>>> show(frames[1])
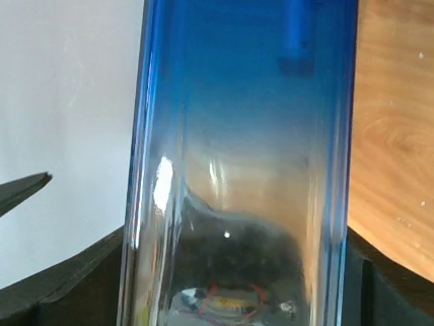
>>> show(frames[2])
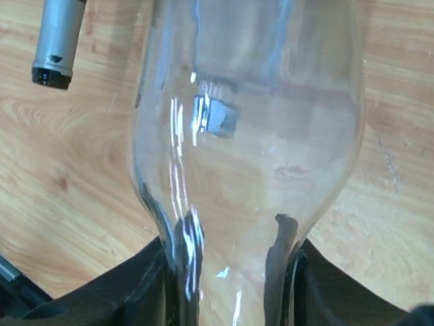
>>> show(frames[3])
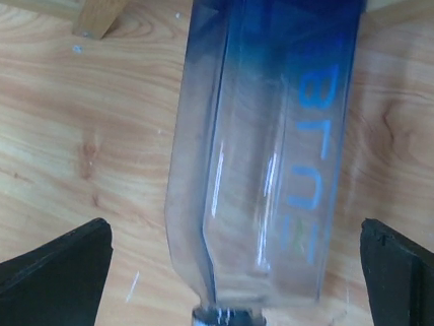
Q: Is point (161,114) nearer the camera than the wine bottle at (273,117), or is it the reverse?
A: the wine bottle at (273,117)
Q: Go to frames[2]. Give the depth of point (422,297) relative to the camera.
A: 25.3 cm
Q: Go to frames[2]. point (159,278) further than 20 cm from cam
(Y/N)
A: N
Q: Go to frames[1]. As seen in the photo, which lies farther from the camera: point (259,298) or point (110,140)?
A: point (110,140)
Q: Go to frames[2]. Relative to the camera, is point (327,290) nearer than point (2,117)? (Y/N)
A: Y
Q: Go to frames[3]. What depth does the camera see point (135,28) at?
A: 31.1 cm
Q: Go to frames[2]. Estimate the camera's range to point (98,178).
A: 43.3 cm
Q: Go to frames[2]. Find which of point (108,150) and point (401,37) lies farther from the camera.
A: point (108,150)
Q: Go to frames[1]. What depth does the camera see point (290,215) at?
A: 11.4 cm
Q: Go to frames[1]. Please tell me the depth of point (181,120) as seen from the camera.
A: 11.9 cm
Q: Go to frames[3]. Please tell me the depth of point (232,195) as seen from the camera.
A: 18.1 cm
